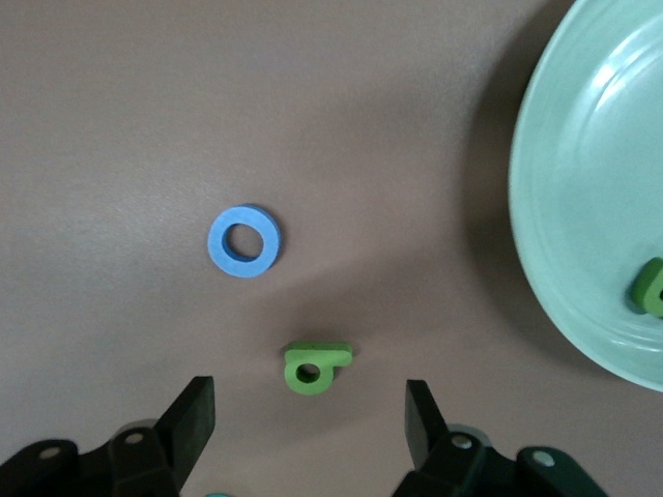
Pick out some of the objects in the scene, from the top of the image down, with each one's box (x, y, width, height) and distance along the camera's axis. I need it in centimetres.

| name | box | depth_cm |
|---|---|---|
| mint green plate | [510, 0, 153, 391] | 17.4 |
| blue ring | [207, 204, 74, 73] | 18.3 |
| green plastic part | [284, 342, 68, 54] | 20.1 |

